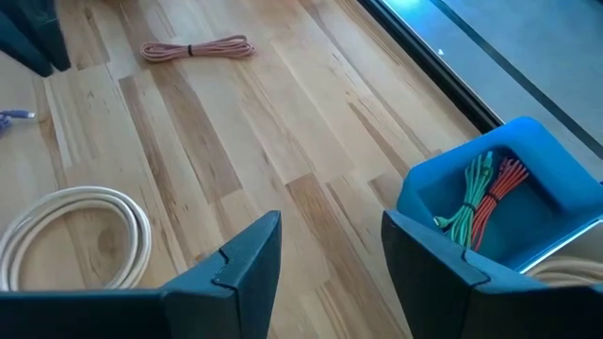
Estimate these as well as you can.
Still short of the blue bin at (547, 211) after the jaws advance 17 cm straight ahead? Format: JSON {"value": true}
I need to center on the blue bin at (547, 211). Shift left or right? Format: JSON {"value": "right"}
